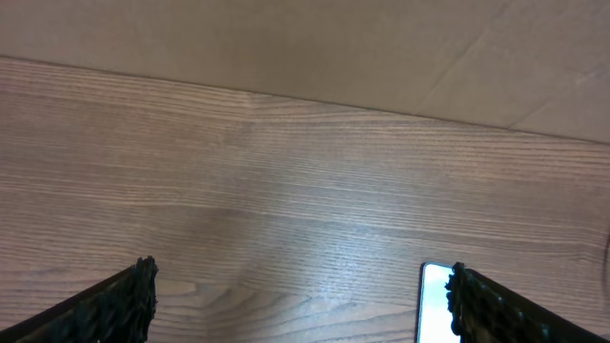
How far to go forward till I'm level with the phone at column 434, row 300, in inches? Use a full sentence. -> To be level with the phone at column 434, row 300, the gripper must still advance 7.5in.
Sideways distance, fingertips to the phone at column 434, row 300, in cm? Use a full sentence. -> The TCP must translate sideways to align with the phone at column 434, row 300, by 15.2cm right.
